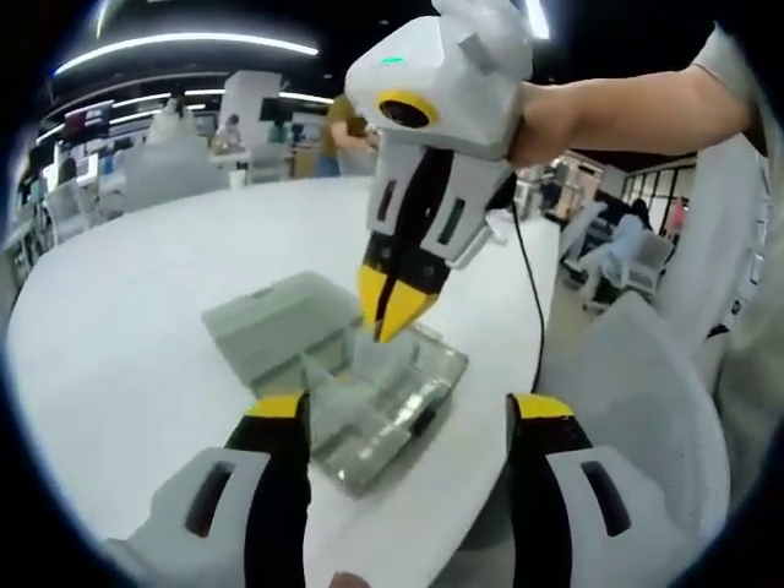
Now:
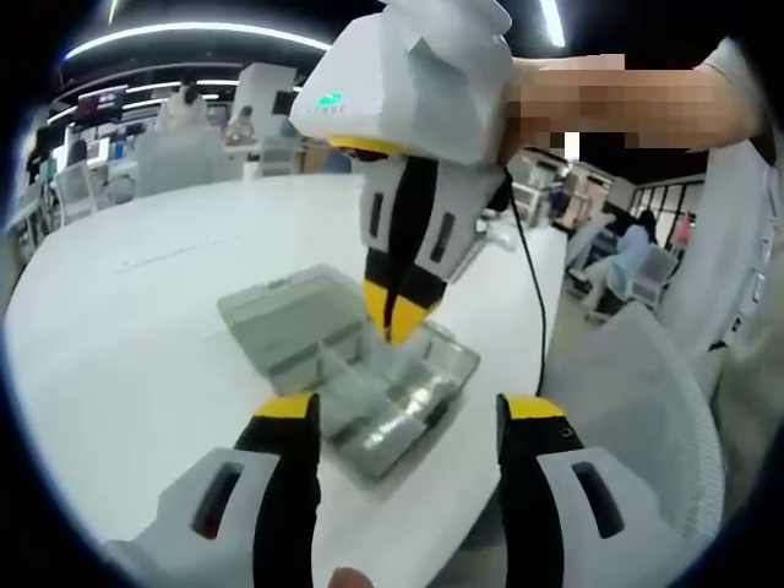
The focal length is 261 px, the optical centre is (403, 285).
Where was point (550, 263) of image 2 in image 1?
[544, 256]
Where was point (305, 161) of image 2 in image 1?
[295, 166]
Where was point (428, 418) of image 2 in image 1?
[413, 426]
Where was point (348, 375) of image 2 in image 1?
[333, 384]
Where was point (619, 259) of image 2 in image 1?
[614, 247]
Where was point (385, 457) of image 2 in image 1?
[371, 468]
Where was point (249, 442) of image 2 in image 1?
on the gripper
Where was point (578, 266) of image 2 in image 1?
[573, 256]
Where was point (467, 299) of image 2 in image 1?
[457, 298]
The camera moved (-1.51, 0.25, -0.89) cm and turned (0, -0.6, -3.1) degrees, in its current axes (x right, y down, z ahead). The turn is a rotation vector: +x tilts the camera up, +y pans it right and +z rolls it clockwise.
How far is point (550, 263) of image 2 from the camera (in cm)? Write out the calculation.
Match in image 1: (544, 256)
Lens distortion: too large to triangulate
Depth: about 76.1 cm
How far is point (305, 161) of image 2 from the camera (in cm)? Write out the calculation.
Match in image 1: (295, 166)
Lens distortion: too large to triangulate
Depth: about 311.4 cm
